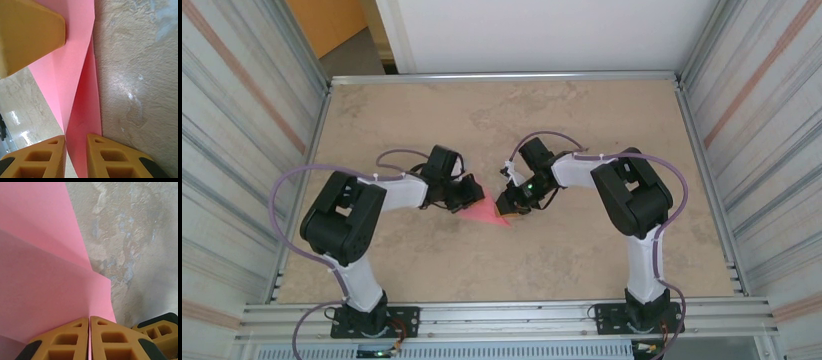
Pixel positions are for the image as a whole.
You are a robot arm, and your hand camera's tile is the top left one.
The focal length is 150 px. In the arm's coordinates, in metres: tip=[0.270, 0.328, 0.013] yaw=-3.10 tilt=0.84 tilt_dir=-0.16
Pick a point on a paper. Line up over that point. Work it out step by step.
Paper: pixel (73, 66)
Going straight down, the gripper lands at: (80, 139)
Gap right in the image ~ -0.007 m
Gap up in the image ~ 0.046 m
Image right, in the arm's axes = (cos(yaw), sin(yaw)) = (cos(-3.10), sin(-3.10)) = (-0.999, -0.042)
Image up, in the arm's axes = (-sin(yaw), cos(yaw)) = (0.042, -0.999)
Move = gap right * image right + gap up * image up = -0.007 * (-0.999, -0.042) + 0.046 * (0.042, -0.999) = (0.009, -0.046) m
Goal = tip + move = (0.270, 0.328) + (0.009, -0.046) = (0.279, 0.282) m
Distance to move = sqrt(0.009**2 + (-0.046)**2) = 0.047 m
Lined up already (within 0.02 m)? 0.047 >= 0.02, so no
